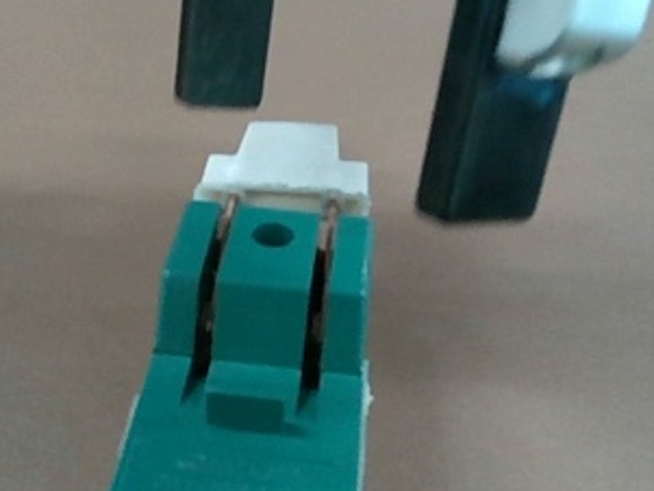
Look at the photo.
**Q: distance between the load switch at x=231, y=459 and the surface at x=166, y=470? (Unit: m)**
0.012

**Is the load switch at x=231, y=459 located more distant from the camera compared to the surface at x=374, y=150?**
no

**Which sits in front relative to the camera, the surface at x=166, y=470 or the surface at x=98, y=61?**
surface at x=166, y=470

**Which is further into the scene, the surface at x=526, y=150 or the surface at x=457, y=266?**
surface at x=457, y=266

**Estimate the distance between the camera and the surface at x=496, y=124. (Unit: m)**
0.150

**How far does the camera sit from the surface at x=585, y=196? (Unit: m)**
0.291

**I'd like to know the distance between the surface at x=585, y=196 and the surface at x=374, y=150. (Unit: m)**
0.073

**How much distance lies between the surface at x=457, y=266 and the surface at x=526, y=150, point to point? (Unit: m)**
0.102

